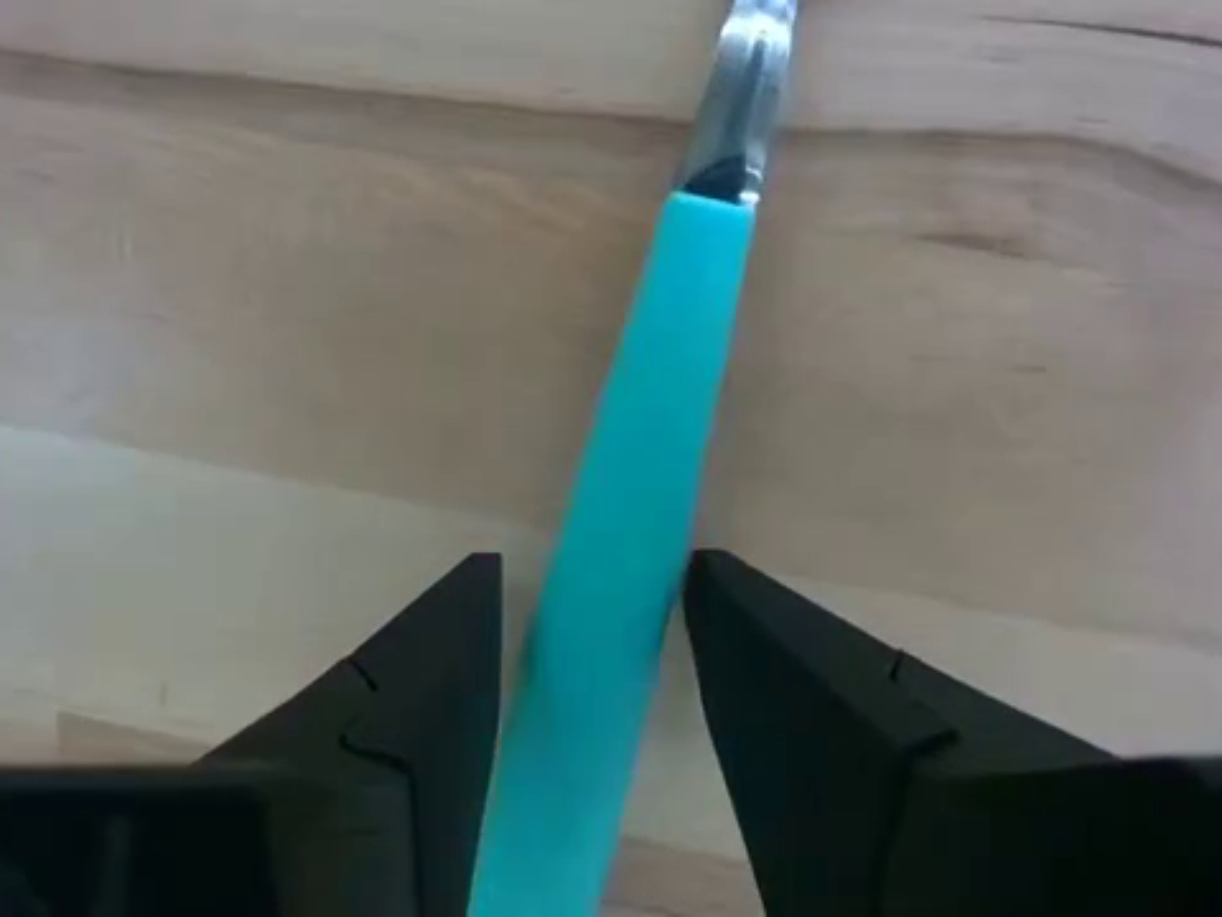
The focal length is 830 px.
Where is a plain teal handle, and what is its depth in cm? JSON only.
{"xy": [568, 752], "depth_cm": 9.5}
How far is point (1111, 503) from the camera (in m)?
0.10
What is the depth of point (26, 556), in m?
0.12
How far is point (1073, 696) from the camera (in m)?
0.10
